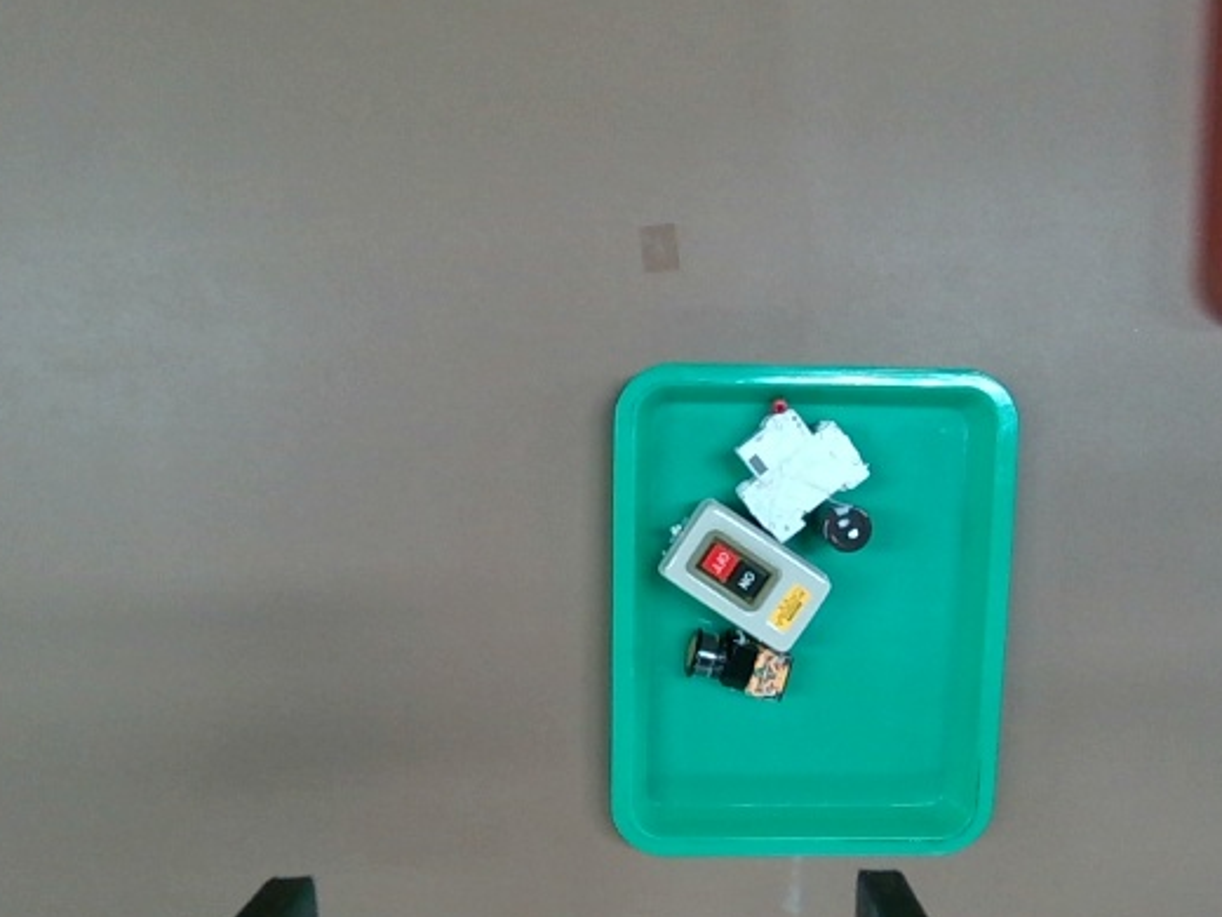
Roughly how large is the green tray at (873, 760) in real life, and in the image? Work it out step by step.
Physical span ≈ 32.7 cm
Edges: (805, 854), (817, 367)
Span in pixels = sqrt((817 - 805)^2 + (854 - 367)^2) = 487 px
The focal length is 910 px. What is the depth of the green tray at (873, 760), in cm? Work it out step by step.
Depth = focal length * physical span / span in pixels = 910 * 32.7 / 487 = 61.1 cm
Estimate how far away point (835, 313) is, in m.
0.604
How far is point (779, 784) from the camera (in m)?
0.642
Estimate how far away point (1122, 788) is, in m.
0.656
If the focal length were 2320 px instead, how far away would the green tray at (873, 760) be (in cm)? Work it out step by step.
Depth = focal length * physical span / span in pixels = 2320 * 32.7 / 487 = 155.8 cm
